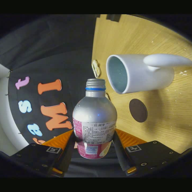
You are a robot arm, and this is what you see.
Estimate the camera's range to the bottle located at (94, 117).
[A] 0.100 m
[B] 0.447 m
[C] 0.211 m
[A] 0.100 m
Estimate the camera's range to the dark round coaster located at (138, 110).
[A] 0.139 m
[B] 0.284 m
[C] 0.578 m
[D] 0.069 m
[B] 0.284 m
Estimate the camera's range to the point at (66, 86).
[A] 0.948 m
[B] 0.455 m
[A] 0.948 m
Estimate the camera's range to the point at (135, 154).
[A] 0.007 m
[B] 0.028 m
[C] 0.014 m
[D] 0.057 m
[D] 0.057 m
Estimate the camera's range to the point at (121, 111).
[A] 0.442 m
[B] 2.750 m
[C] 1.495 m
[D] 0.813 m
[A] 0.442 m
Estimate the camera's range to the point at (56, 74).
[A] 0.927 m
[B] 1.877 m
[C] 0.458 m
[A] 0.927 m
